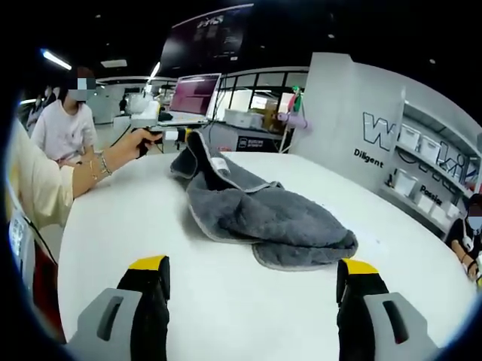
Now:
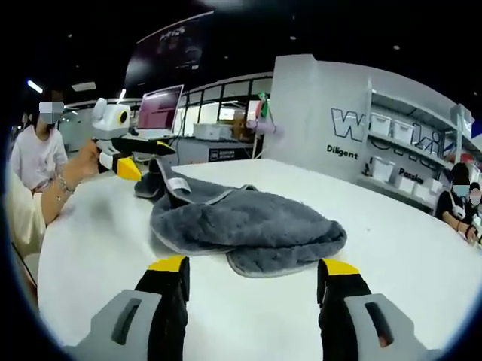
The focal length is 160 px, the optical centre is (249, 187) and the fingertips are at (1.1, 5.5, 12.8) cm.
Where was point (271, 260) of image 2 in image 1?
[290, 256]
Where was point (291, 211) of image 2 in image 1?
[313, 215]
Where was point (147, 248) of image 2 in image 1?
[179, 229]
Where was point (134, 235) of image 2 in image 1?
[166, 215]
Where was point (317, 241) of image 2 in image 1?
[331, 246]
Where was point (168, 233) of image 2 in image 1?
[204, 217]
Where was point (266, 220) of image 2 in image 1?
[290, 219]
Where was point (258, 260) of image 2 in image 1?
[279, 255]
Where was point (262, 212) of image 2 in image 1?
[288, 211]
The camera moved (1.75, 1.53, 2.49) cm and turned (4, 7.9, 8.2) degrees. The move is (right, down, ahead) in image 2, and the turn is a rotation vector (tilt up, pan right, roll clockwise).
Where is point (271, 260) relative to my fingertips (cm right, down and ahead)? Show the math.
Match in image 1: (290, 256)
Lens distortion: small
With the camera's turn undone = (290, 256) rotated by (-4, -7.9, -8.2) degrees = (278, 262)
Disparity in x = 278 - 271 = 7 px, too small to triangulate
Depth by eye ≈ 19.3 cm
Right of the camera ≈ 2.9 cm
Down from the camera ≈ 9.6 cm
Offset = (right, down, depth) - fingertips = (2.9, 9.6, 19.3) - (1.1, 5.5, 12.8) = (1.8, 4.1, 6.5) cm
If I closed now, would that point be between the fingertips? no
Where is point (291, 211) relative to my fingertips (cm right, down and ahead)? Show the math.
Match in image 1: (313, 215)
Lens distortion: small
With the camera's turn undone = (313, 215) rotated by (-4, -7.9, -8.2) degrees = (293, 217)
Disparity in y = 217 - 211 = 6 px, too small to triangulate
Depth by eye ≈ 28.1 cm
Right of the camera ≈ 7.5 cm
Down from the camera ≈ 4.4 cm
Offset = (right, down, depth) - fingertips = (7.5, 4.4, 28.1) - (1.1, 5.5, 12.8) = (6.4, -1.1, 15.3) cm
If I closed now, would that point be between the fingertips? no
